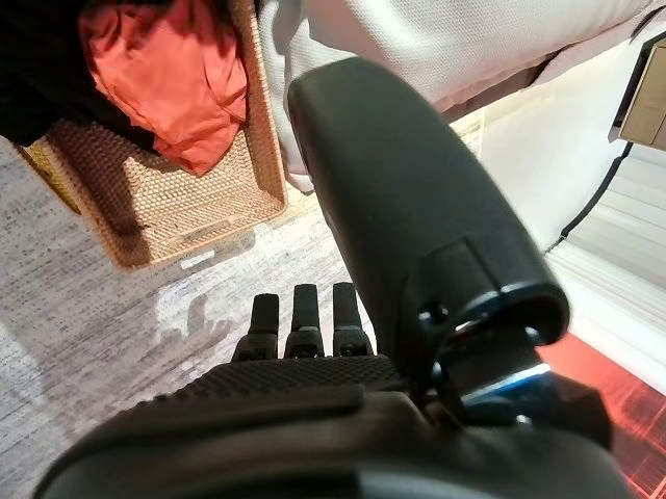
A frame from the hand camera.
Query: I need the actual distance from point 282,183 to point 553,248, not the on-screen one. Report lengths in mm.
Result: 2466 mm
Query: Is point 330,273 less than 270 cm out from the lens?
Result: yes
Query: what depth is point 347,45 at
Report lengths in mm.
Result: 361 mm
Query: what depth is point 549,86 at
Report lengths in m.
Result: 1.326 m
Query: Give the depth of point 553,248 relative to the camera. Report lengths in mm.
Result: 2307 mm
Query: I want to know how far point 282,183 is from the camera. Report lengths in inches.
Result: 20.4 in
